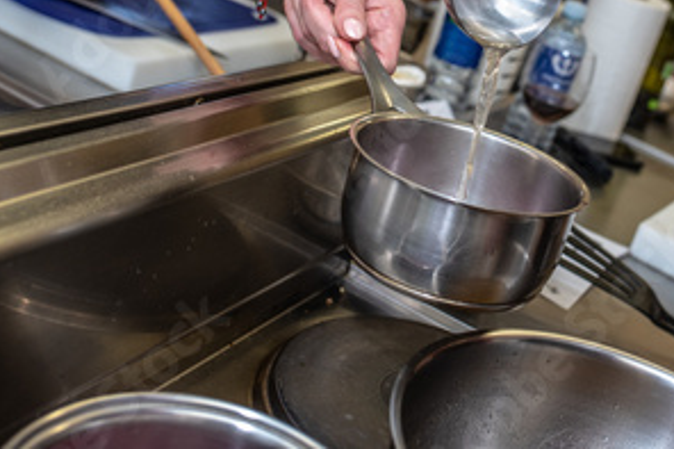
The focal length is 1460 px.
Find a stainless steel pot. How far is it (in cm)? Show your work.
Position in the image: (449, 224)
Opposite edges: (351, 140), (556, 263)
Apparent span = √((556 − 351)² + (263 − 140)²) = 239 px
Real span ≈ 14.5 cm
Distance = focal length × real span / apparent span = 1460 × 14.5 / 239 = 88.6 cm
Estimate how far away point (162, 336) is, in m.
0.924
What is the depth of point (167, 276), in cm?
91.7
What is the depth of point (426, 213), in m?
0.863
